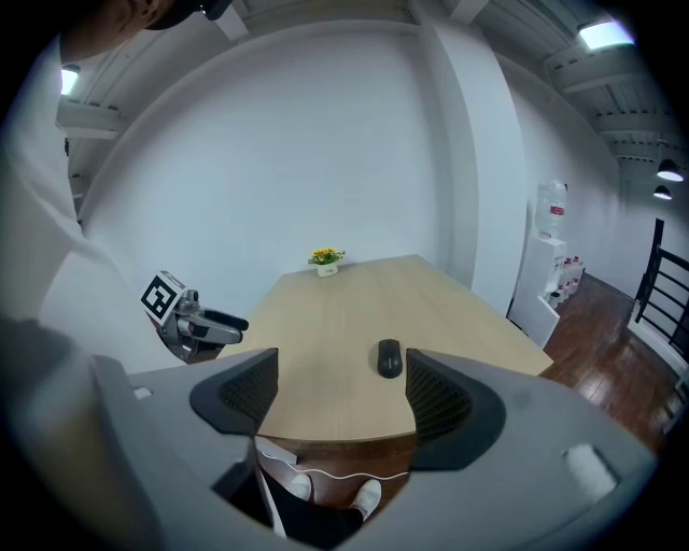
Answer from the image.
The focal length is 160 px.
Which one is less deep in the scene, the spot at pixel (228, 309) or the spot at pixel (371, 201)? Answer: The spot at pixel (371, 201).
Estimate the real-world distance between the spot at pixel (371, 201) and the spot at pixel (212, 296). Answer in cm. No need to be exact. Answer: Roughly 148 cm.
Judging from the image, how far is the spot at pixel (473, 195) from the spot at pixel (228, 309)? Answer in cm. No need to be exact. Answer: Roughly 201 cm.
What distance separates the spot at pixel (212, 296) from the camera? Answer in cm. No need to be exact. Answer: Roughly 117 cm.
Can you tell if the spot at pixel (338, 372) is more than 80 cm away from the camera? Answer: No.
